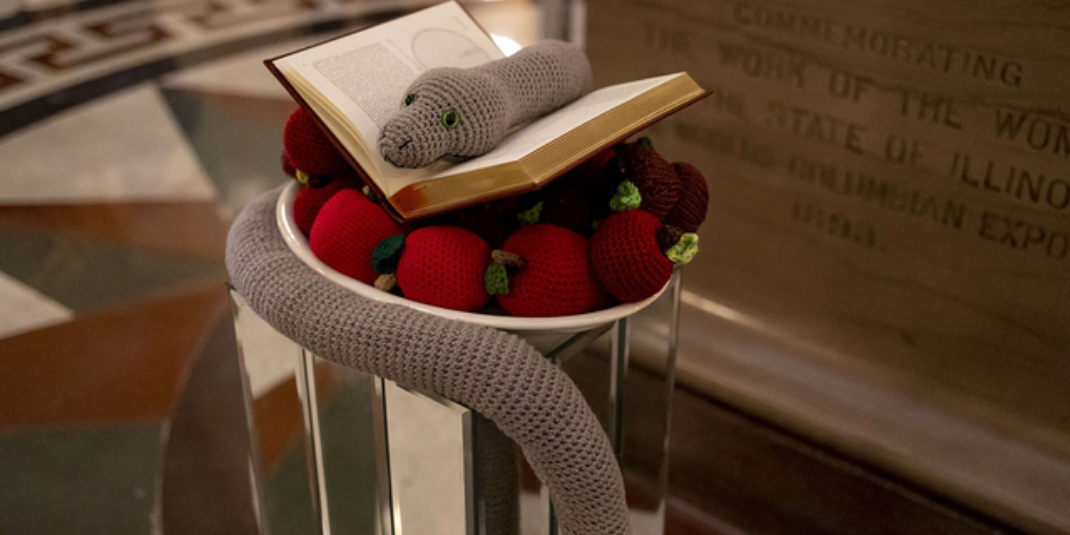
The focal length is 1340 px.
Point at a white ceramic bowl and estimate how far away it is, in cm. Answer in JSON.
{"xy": [433, 310], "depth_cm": 95.6}
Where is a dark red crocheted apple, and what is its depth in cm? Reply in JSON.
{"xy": [549, 275], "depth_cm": 95.5}
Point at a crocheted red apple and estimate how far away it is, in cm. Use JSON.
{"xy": [435, 266], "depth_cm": 95.5}
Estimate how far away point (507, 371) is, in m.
0.928
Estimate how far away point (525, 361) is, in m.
0.935
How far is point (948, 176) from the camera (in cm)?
135.8
